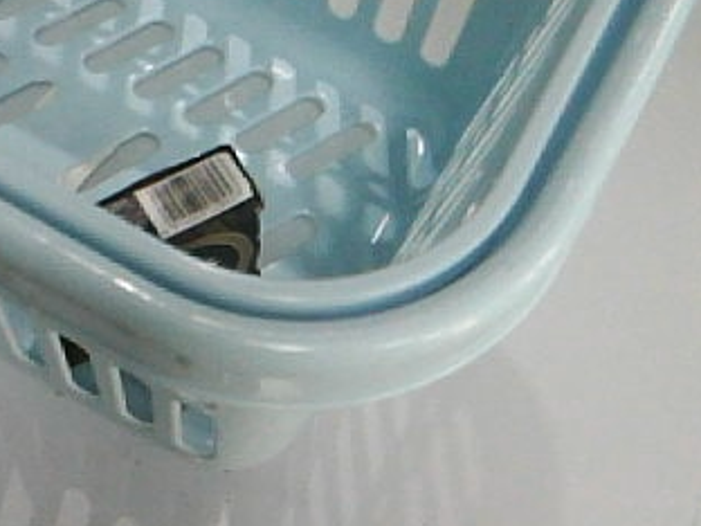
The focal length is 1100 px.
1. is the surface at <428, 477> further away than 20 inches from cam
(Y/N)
N.
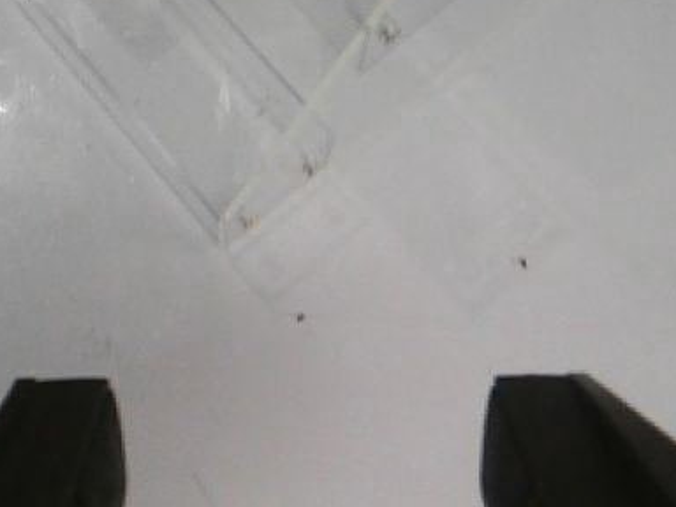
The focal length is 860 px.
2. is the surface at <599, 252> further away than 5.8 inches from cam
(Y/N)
Y.
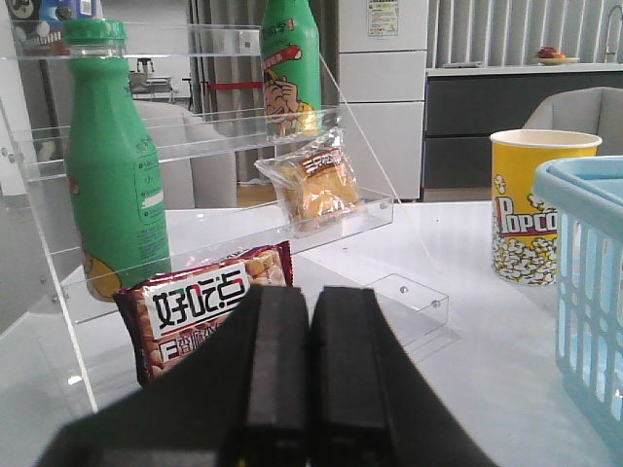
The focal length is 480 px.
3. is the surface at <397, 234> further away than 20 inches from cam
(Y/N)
Y.
